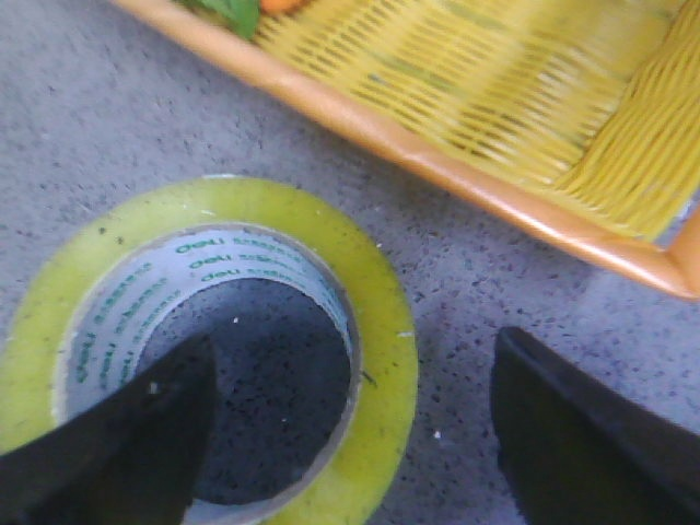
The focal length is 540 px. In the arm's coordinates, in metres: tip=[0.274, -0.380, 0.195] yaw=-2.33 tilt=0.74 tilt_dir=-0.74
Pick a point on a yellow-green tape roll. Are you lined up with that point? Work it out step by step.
Yellow-green tape roll: at (186, 237)
Going straight down, the gripper lands at: (346, 403)
Gap right in the picture ≈ -0.048 m
Gap up in the picture ≈ 0.045 m
Picture right, in the arm's axes = (cos(yaw), sin(yaw)) = (cos(-2.33), sin(-2.33)) = (-0.688, -0.725)
Picture up, in the arm's axes = (-sin(yaw), cos(yaw)) = (0.725, -0.688)
Move = gap right × picture right + gap up × picture up = -0.048 × (-0.688, -0.725) + 0.045 × (0.725, -0.688) = (0.066, 0.004) m
New position = tip + move = (0.274, -0.380) + (0.066, 0.004) = (0.340, -0.376) m
Distance to move = √(0.066² + 0.004²) = 0.066 m
Lined up (within 0.02 m)? 0.066 ≥ 0.02, so no
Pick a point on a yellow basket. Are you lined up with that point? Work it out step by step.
Yellow basket: at (550, 112)
Going straight down, the gripper lands at: (346, 403)
Gap right in the picture ≈ 0.080 m
Gap up in the picture ≈ 0.120 m
Picture right, in the arm's axes = (cos(yaw), sin(yaw)) = (cos(-2.33), sin(-2.33)) = (-0.688, -0.725)
Picture up, in the arm's axes = (-sin(yaw), cos(yaw)) = (0.725, -0.688)
Move = gap right × picture right + gap up × picture up = 0.080 × (-0.688, -0.725) + 0.120 × (0.725, -0.688) = (0.032, -0.141) m
New position = tip + move = (0.274, -0.380) + (0.032, -0.141) = (0.306, -0.521) m
Distance to move = √(0.032² + (-0.141)²) = 0.145 m
Lined up (within 0.02 m)? 0.145 ≥ 0.02, so no
